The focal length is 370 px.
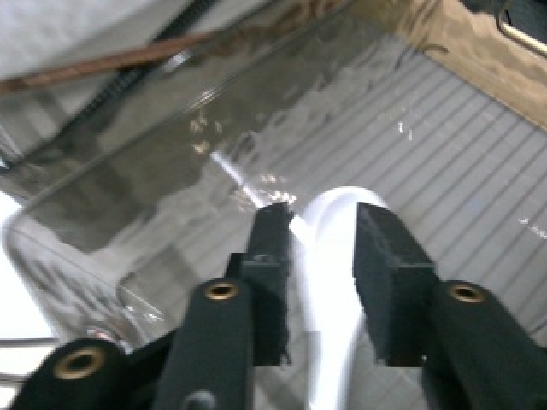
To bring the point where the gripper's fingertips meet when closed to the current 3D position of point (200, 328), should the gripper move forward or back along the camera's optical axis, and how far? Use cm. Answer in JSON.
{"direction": "back", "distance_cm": 5.2}

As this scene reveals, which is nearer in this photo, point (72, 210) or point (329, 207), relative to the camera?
point (72, 210)

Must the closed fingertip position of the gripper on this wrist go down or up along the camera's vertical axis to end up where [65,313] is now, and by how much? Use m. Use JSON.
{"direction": "down", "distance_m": 0.027}

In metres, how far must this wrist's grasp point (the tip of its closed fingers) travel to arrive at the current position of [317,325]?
0.072

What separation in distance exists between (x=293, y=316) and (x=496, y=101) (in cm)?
18.1

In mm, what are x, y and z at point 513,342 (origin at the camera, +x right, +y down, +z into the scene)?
(37, 21, 55)

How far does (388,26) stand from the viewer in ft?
0.665

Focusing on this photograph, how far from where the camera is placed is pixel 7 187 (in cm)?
13.2

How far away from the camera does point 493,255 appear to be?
180 mm

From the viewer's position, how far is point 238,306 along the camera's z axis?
65 mm

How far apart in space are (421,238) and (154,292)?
0.136m

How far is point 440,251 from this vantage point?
0.182 metres

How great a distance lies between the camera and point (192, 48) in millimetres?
150

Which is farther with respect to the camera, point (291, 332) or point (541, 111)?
point (541, 111)

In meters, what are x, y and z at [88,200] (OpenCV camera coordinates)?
(-0.073, -0.002, 0.148)

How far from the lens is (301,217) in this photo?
0.637 ft

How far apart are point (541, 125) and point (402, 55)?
0.094 meters

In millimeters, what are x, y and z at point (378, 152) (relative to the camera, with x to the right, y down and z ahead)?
(61, -30, 212)

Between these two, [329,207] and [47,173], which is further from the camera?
[329,207]

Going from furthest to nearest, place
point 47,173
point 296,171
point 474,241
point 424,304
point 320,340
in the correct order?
1. point 296,171
2. point 474,241
3. point 320,340
4. point 47,173
5. point 424,304

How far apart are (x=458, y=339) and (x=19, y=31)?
0.972 ft

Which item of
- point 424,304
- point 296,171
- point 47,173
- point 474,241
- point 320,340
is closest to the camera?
point 424,304

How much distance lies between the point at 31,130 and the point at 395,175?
8.79 inches

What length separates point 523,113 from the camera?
0.218 meters

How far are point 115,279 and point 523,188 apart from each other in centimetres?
21.9

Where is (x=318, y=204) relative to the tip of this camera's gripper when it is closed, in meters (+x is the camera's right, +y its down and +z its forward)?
(0.011, -0.007, 0.081)

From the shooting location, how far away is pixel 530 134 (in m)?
0.212
